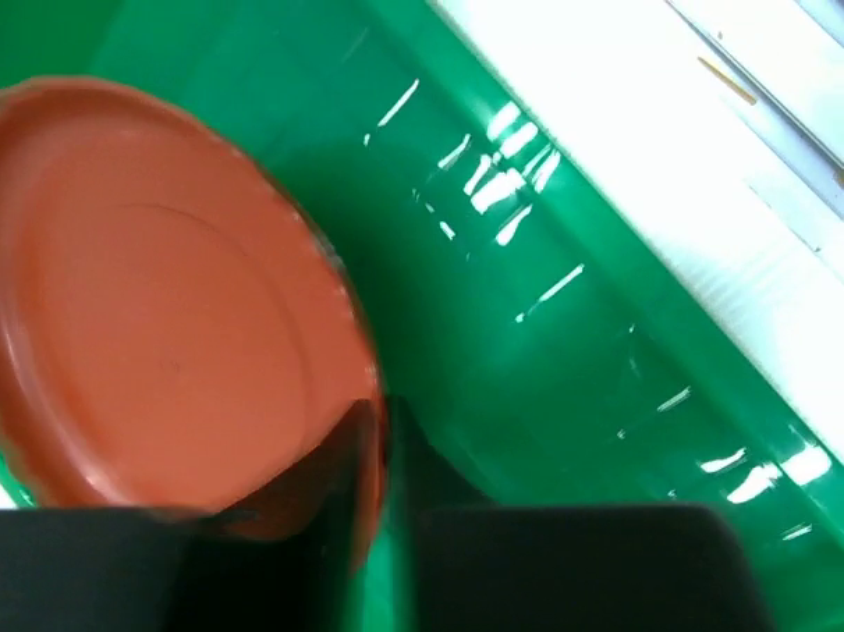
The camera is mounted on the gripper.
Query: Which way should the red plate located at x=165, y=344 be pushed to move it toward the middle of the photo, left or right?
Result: right
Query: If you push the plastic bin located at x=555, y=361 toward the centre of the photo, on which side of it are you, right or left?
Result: right
